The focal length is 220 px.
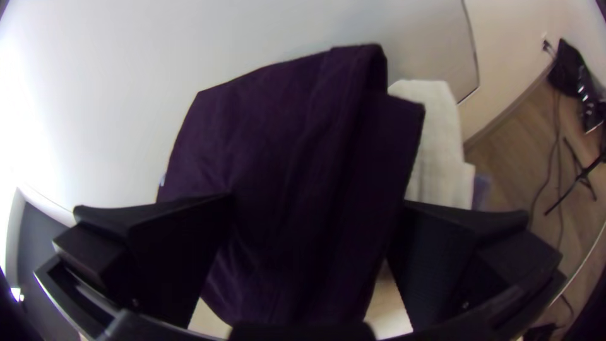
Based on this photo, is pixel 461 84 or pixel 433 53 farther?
pixel 461 84

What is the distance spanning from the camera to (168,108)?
41.7 centimetres

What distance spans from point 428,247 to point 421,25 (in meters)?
0.475

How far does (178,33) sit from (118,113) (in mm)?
271

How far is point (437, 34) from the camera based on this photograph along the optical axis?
1.255 ft

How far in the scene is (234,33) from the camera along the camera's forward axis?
33.6 cm

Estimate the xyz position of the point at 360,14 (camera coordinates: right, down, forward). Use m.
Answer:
(0.108, -0.247, 0.347)

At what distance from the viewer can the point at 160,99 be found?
39.5 cm

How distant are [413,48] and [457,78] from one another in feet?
0.673

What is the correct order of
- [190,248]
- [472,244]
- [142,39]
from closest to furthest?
[472,244]
[190,248]
[142,39]

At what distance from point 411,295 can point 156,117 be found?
0.549 metres

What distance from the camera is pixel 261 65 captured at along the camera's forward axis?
1.303ft

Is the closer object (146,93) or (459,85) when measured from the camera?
(146,93)

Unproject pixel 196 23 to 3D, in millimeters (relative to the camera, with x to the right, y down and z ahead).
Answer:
(-188, -213, 302)

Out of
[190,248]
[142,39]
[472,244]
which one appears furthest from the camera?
[142,39]

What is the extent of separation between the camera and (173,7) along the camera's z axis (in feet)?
0.875

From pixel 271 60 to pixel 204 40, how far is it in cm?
13.5

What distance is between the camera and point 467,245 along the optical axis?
40 mm

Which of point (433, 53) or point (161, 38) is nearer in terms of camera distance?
point (161, 38)

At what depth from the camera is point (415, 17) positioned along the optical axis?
35.3cm

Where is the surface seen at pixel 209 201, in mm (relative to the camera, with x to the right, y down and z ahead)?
(-38, 23, 80)

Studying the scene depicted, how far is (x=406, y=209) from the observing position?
72 mm

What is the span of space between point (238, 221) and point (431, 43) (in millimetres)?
526
